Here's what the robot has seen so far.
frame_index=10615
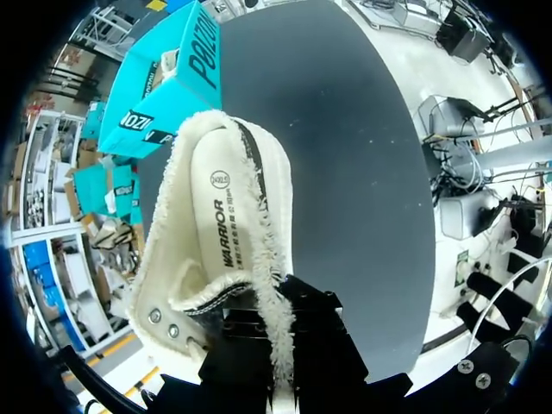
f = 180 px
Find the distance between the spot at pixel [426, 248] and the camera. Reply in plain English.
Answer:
26.1 cm from the camera.
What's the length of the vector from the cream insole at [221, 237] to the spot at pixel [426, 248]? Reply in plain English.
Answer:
About 35.1 cm.
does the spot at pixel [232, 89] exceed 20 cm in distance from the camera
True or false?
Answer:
True.
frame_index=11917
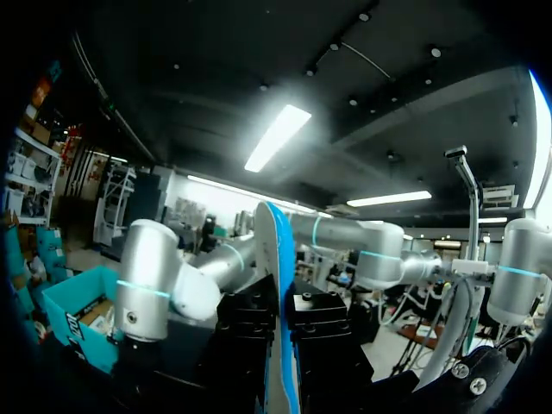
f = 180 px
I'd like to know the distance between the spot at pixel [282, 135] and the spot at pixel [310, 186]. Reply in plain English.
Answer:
They're about 278.9 cm apart.
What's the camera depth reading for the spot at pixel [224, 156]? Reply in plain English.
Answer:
I'd estimate 401.4 cm.
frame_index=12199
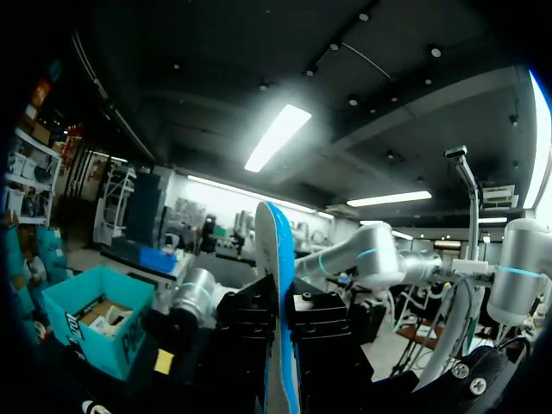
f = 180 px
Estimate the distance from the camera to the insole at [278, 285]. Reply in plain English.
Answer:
Looks like 9.8 cm.
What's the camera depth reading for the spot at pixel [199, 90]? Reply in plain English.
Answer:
Estimated at 205.5 cm.
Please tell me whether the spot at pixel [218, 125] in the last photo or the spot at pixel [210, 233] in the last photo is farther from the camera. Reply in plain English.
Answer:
The more distant is the spot at pixel [210, 233] in the last photo.
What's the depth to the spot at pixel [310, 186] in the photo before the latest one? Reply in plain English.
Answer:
Looks like 473.4 cm.
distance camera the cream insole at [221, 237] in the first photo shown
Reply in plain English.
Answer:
Its depth is about 12.7 cm.
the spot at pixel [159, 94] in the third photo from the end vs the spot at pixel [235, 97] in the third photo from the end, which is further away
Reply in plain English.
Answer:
The spot at pixel [235, 97] in the third photo from the end is the more distant one.
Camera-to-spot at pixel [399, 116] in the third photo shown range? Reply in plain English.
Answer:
That's 149.2 cm.
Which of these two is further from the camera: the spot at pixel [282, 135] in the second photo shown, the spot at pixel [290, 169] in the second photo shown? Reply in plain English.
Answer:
It's the spot at pixel [290, 169] in the second photo shown.
